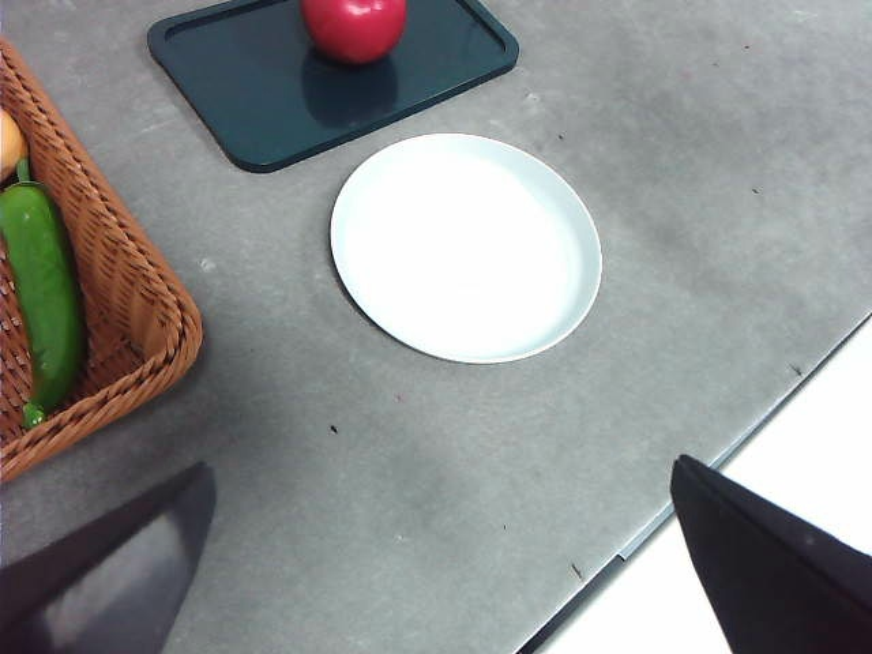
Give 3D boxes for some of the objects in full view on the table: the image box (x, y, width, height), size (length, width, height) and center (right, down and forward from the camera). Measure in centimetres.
white plate: [331, 134, 271, 228]; [18.0, 17.3, 1.6]; [2.2, -5.9, 43.1] cm

